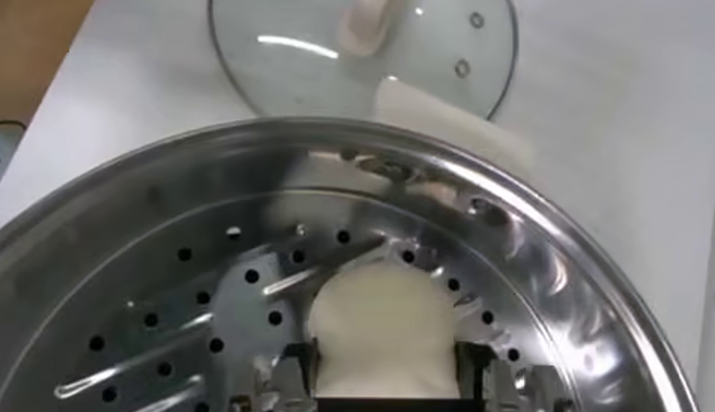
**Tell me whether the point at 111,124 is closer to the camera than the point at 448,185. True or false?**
false

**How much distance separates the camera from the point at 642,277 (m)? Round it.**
The camera is 0.44 metres from the point at 642,277.

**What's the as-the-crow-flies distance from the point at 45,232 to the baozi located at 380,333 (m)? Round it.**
That's roughly 0.15 metres.

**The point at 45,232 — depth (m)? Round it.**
0.21 metres from the camera.

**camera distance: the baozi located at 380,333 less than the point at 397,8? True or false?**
true

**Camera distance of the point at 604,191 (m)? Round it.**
Its depth is about 0.45 metres.

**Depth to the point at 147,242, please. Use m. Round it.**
0.25 metres or so.

